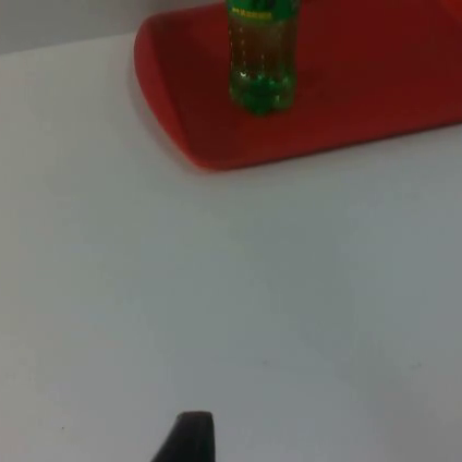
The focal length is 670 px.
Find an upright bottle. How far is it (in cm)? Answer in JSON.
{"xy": [260, 60], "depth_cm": 58.5}
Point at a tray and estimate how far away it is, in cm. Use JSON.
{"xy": [391, 92], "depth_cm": 64.1}
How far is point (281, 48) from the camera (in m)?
0.581
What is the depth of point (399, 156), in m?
0.589
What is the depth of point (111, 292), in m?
0.501
